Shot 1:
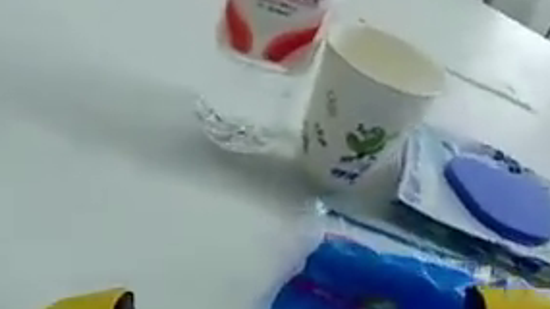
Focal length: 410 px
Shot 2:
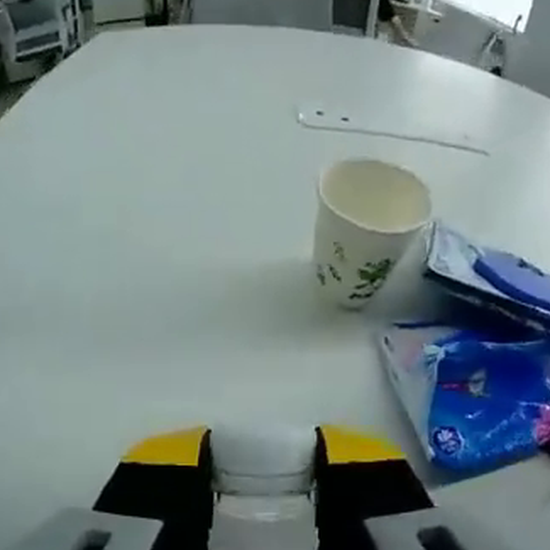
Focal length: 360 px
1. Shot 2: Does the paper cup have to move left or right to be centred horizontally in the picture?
left
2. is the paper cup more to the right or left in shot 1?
right
